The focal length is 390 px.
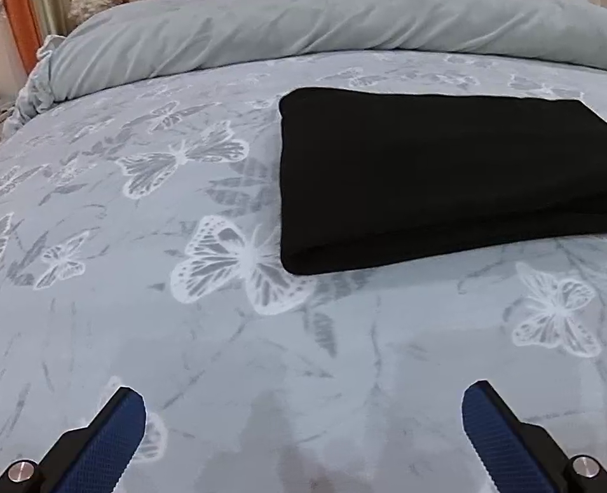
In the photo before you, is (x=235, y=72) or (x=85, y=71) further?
(x=85, y=71)

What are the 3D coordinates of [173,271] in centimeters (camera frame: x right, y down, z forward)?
(-8.8, 1.6, 25.7)

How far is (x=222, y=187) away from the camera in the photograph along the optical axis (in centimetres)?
33.8

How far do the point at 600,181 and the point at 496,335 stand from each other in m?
0.140

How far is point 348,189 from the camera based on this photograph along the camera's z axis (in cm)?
24.2

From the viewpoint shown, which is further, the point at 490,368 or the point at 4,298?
the point at 4,298

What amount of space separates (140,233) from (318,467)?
233 millimetres

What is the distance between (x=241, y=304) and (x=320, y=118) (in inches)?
6.97

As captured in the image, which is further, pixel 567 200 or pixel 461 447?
pixel 567 200

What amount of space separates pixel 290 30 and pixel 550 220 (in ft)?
2.346

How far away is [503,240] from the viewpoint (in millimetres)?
232

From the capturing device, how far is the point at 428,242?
227mm

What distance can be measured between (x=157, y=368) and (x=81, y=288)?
11.0 cm

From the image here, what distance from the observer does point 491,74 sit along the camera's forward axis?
1.886 feet

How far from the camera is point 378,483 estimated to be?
0.137m

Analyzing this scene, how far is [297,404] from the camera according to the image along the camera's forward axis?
0.564 feet

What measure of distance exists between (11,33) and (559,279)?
7.171 ft

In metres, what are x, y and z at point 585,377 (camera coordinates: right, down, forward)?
(0.145, 0.064, 0.154)

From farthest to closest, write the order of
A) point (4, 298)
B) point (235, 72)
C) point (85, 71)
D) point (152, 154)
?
1. point (85, 71)
2. point (235, 72)
3. point (152, 154)
4. point (4, 298)

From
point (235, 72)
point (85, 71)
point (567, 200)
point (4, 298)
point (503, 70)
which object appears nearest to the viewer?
point (567, 200)

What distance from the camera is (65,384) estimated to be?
0.189 meters

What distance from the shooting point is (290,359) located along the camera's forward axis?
0.631 feet

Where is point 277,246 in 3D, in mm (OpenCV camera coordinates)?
(-18, 0, 265)
